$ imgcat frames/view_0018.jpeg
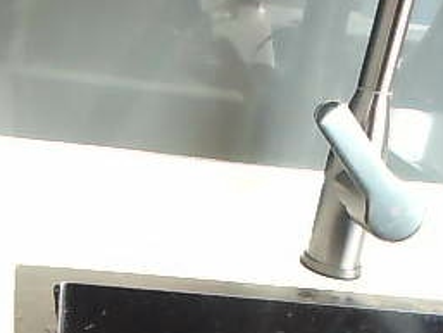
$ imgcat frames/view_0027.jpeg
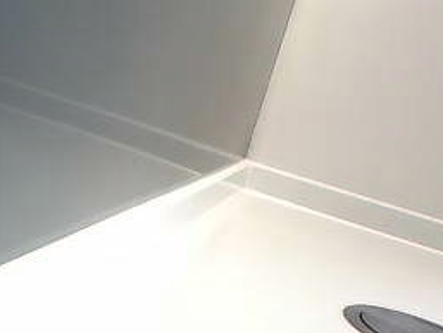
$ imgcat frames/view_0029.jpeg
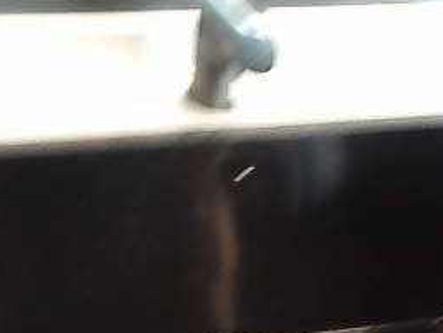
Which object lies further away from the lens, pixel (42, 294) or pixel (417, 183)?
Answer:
pixel (417, 183)
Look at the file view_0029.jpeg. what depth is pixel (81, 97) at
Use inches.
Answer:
25.4 inches
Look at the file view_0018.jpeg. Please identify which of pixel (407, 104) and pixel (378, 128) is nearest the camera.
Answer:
pixel (378, 128)
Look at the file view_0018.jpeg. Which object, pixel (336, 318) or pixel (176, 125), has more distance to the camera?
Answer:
pixel (176, 125)
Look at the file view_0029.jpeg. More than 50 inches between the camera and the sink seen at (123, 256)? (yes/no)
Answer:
no
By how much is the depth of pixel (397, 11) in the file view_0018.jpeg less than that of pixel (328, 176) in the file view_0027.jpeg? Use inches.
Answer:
32.2 inches
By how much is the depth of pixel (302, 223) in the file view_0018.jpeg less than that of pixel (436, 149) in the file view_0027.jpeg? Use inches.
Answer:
27.2 inches
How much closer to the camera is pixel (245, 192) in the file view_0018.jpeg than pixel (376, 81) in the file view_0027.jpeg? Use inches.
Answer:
28.2 inches
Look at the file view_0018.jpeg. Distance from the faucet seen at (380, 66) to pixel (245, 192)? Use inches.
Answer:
5.8 inches
